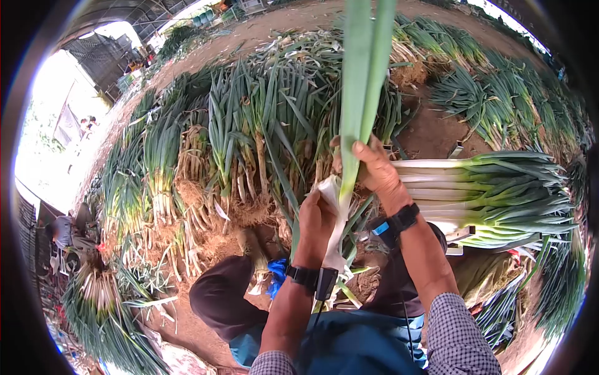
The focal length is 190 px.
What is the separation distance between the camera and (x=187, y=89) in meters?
1.25

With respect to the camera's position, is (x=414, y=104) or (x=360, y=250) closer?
(x=360, y=250)

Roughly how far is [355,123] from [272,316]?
15.32 inches

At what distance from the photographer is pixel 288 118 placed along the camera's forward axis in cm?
86.9

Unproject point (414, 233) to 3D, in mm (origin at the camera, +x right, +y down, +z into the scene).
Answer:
(196, 74, 312)

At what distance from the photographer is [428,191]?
21.17 inches

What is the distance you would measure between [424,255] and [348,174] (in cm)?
21.1

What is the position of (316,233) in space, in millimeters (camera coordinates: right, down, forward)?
(17, 83, 393)

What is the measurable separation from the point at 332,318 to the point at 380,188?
0.34 m

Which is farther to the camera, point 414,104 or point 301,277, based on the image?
point 414,104

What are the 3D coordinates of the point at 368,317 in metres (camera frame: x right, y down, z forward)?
(0.147, 0.303, 0.385)

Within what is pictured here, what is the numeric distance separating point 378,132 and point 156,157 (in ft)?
4.22

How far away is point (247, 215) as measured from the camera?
80.2 cm

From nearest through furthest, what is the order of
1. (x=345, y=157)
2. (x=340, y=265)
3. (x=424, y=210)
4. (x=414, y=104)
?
(x=345, y=157), (x=424, y=210), (x=340, y=265), (x=414, y=104)

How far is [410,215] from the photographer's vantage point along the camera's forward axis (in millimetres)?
318

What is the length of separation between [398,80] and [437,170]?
3.208 ft

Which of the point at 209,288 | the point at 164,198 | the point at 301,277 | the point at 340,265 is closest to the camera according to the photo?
the point at 301,277

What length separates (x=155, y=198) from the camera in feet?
2.81

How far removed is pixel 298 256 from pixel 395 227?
0.670ft

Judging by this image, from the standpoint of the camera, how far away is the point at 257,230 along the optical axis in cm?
90.6

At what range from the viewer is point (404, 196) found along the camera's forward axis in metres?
0.33

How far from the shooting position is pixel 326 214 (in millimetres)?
419
